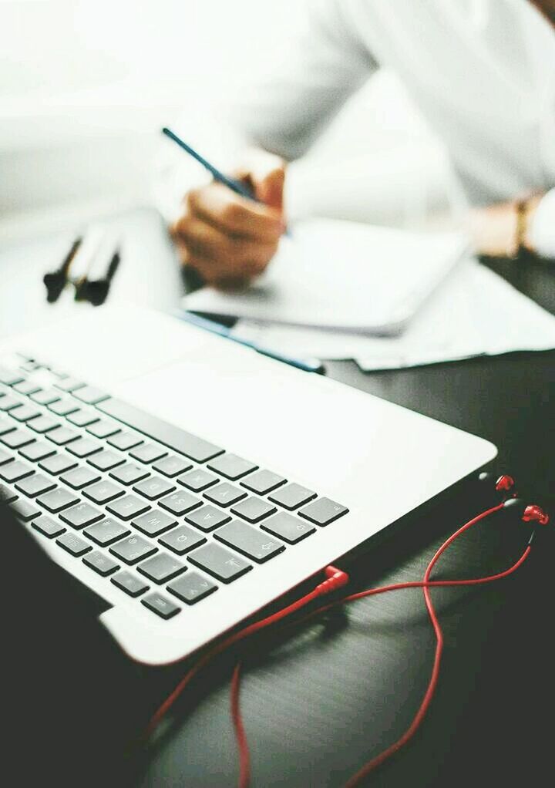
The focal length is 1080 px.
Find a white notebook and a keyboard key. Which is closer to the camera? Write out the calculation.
White notebook: at (342, 278), depth ≈ 81.7 cm
Keyboard key: at (161, 431), depth ≈ 60.9 cm
Depths: 60.9 < 81.7
Closer: keyboard key
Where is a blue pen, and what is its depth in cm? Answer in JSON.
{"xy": [249, 344], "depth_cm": 72.3}
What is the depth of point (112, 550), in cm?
52.5
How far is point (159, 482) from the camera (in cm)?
56.8
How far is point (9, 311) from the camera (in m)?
0.802
